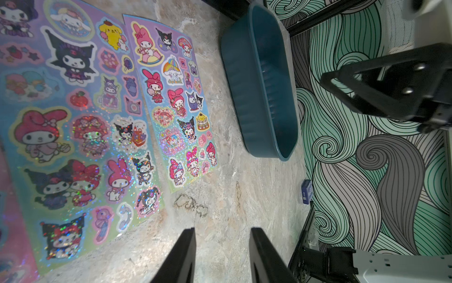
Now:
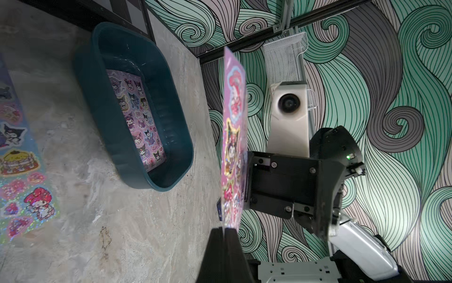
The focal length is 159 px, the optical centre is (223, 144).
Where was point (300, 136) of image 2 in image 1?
moved
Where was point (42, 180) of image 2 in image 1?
[211, 137]
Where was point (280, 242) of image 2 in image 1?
[374, 242]
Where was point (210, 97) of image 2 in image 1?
[297, 73]
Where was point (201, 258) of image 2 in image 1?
[290, 232]
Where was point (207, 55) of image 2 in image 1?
[298, 26]
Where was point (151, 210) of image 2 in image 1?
[261, 177]
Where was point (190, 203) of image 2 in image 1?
[283, 179]
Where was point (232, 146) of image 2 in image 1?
moved
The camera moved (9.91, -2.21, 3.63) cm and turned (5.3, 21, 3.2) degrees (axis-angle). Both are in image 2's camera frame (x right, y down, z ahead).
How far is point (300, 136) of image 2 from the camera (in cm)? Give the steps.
Same point in image 1: it moved, so can't triangulate
Depth ≈ 18.7 cm
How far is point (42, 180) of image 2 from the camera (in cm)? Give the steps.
Same point in image 1: (211, 137)
Lens distortion: small
Corrected for the turn = (211, 137) rotated by (-5.3, -21, -3.2) degrees = (148, 154)
Shift in x = 148 − 42 = 106 px
Pixels from centre = 148 − 223 = -75 px
Depth = (focal length × move right − pixels from centre × move ahead) / shift = (159 × 9.91 − (-75) × 3.63) / 106 = (1575.69 − (-272.25)) / 106 = 1847.94 / 106 = 17.4 cm
